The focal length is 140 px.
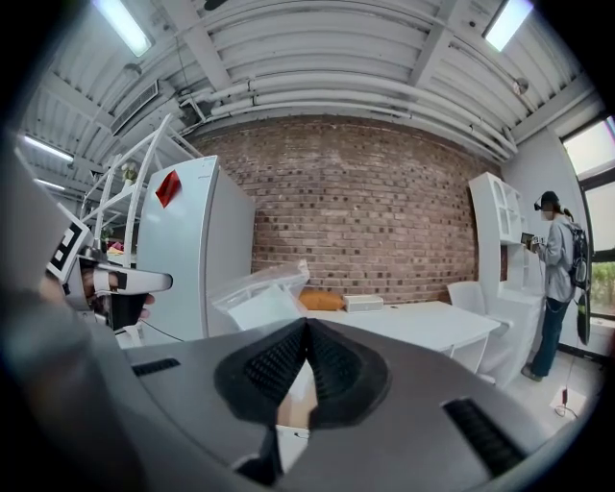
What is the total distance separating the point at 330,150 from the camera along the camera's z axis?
3.798ft

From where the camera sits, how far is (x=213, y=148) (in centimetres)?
123.2

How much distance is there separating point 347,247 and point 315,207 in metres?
0.399

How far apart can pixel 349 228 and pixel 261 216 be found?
699 mm

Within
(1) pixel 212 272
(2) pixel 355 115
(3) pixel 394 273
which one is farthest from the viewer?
(2) pixel 355 115

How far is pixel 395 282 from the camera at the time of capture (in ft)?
3.466

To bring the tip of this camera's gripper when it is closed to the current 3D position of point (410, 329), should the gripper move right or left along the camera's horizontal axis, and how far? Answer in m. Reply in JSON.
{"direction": "right", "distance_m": 0.542}

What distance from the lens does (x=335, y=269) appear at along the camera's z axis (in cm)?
107.8

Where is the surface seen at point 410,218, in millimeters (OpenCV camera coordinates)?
(859, -255, 1087)

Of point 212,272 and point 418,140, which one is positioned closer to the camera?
point 212,272

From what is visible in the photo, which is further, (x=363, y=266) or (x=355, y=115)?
(x=355, y=115)

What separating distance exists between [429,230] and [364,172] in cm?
76.3

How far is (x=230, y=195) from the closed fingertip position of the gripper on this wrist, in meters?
0.793

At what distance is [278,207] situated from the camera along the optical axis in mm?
1130

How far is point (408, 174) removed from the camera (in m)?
1.118

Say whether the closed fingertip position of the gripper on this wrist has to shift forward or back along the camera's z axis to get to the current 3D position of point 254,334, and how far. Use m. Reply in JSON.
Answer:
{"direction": "back", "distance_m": 0.025}

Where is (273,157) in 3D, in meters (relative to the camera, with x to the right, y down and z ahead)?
(-0.330, -0.827, 1.173)

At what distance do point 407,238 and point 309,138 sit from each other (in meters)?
1.251

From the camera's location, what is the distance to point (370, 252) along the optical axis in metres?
1.078

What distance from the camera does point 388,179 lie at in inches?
44.03

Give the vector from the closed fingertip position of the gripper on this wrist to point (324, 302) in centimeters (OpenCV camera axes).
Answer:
(9.9, 28.9, 78.8)

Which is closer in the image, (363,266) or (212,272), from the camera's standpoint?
(212,272)

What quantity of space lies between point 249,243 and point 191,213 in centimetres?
51.7

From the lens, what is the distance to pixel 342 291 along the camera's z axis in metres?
1.065

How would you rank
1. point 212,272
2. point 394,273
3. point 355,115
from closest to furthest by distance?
point 212,272, point 394,273, point 355,115

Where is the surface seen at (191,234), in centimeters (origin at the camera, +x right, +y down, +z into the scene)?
(-48.2, -5.5, 49.9)

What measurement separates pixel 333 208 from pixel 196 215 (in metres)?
0.912
